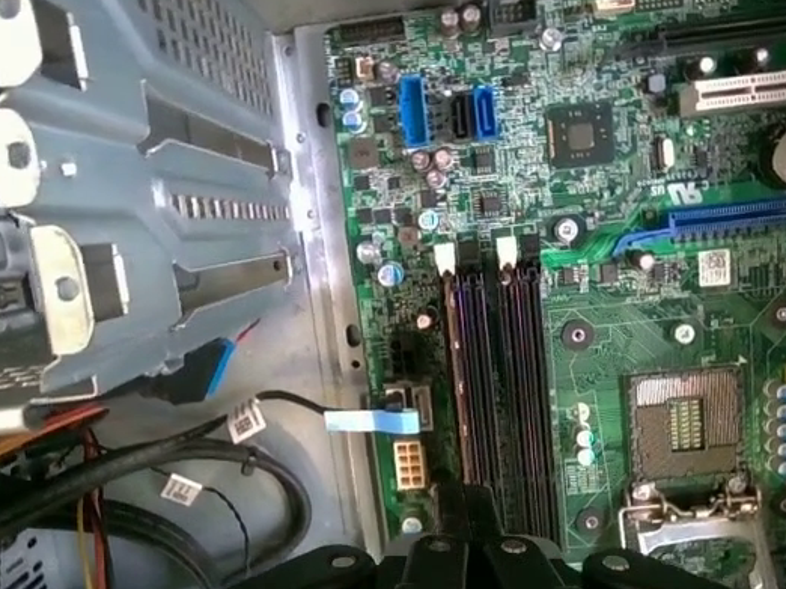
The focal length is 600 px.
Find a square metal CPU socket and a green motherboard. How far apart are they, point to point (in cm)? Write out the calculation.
Square metal CPU socket: pixel (682, 413), depth ≈ 22.7 cm
Green motherboard: pixel (622, 195), depth ≈ 21.5 cm
Gap across the image ≈ 8.5 cm
Depth gap = 22.7 − 21.5 = 1.2 cm
Total distance = √(gap across the image² + depth gap²) = √(8.5² + 1.2²) = 8.6 cm
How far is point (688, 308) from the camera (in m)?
0.22
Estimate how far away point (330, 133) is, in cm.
22.7
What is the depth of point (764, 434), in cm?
22.7
